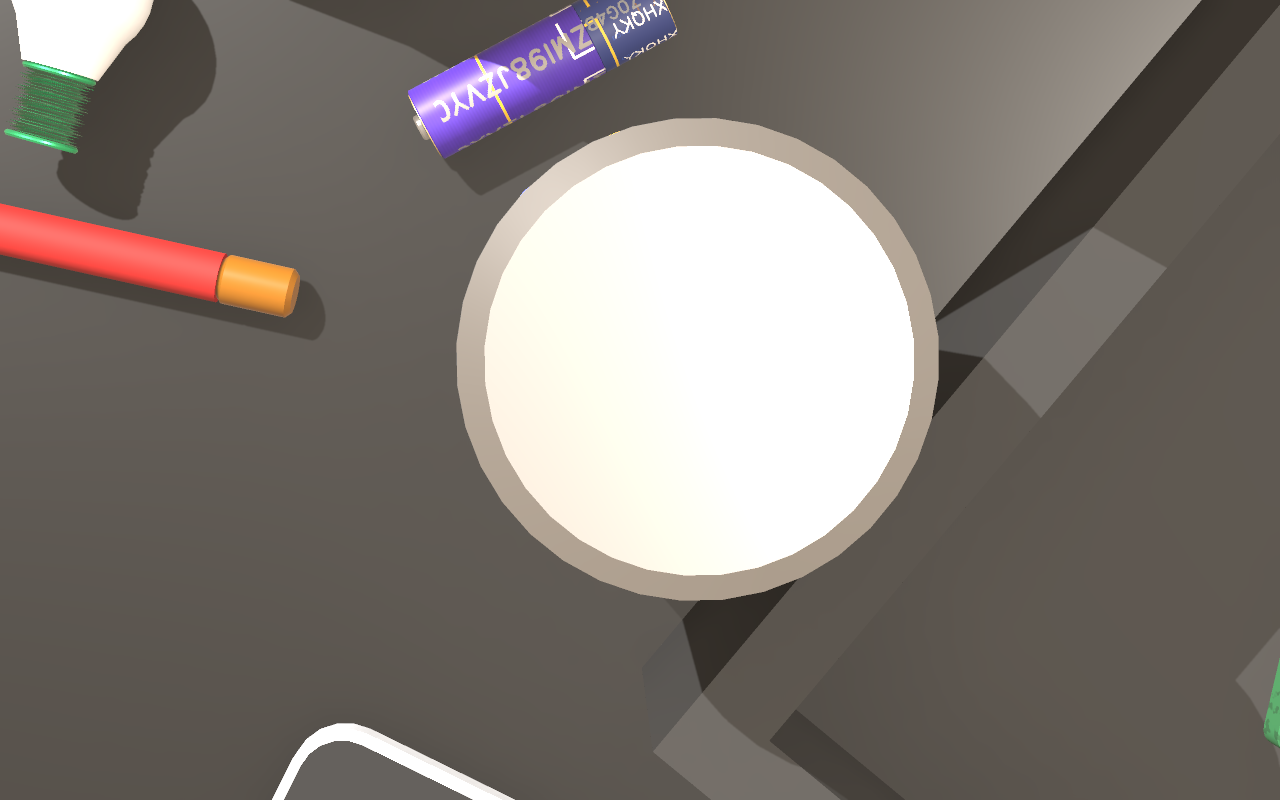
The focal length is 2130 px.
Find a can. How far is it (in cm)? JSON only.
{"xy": [697, 359], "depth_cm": 28.6}
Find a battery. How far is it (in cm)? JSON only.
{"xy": [535, 68], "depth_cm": 39.1}
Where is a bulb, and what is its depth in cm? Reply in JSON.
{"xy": [67, 60], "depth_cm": 38.3}
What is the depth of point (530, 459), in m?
0.286
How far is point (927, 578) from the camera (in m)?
0.409
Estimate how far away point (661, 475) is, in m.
0.287
